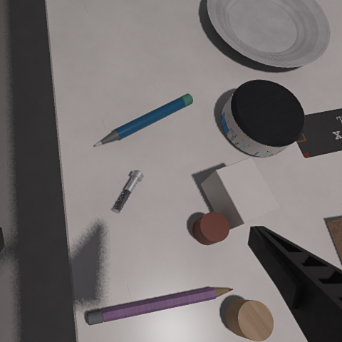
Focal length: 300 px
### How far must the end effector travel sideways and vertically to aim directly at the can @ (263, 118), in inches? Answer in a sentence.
Move 5.8 in to the right and 0.3 in up.

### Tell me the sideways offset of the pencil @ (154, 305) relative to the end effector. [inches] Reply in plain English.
1.0 in to the right to line up with the pencil @ (154, 305).

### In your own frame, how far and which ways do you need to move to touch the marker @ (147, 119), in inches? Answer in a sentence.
I'd say 1.0 in to the right, 0.2 in up and 8.8 in forward.

